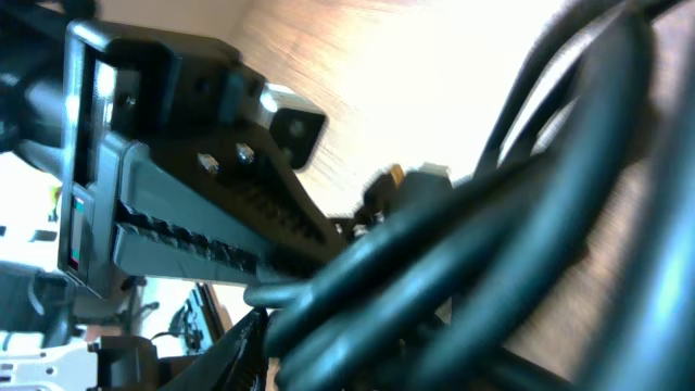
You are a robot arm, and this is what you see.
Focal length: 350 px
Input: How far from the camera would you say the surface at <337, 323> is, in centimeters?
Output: 7.1 cm
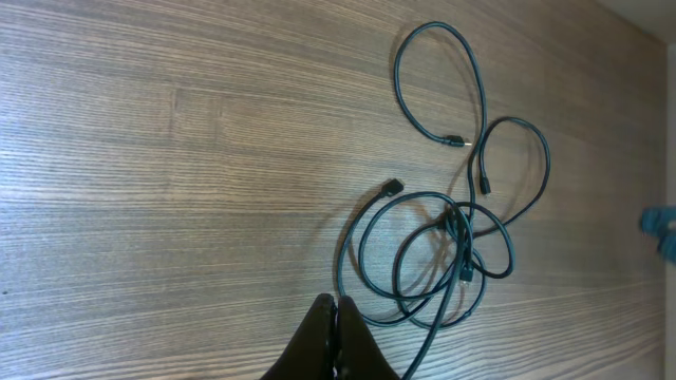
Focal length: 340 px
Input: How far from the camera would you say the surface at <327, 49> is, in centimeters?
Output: 35.1 cm
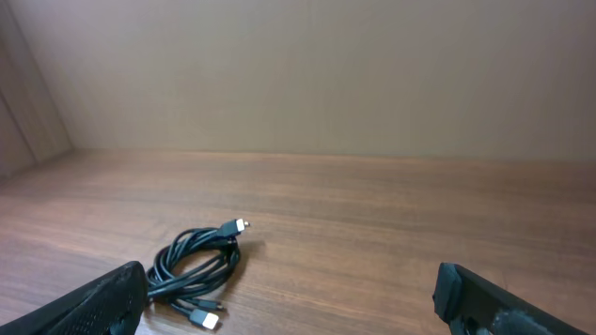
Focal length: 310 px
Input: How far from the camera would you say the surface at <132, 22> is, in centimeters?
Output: 69.0 cm
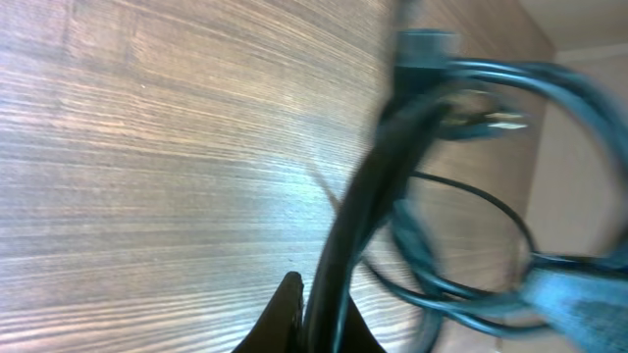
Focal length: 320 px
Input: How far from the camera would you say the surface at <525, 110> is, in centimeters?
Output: 71.7 cm
